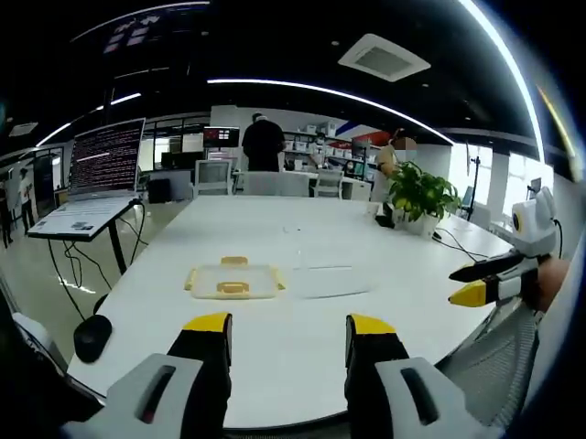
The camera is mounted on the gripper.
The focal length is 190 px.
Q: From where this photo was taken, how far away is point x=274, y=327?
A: 11 in.
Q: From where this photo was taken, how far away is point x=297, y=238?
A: 25 in.
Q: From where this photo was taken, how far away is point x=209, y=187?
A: 91 in.
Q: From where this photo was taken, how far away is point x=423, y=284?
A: 16 in.
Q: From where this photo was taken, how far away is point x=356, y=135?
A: 225 in.
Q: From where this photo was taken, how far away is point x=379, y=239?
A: 27 in.
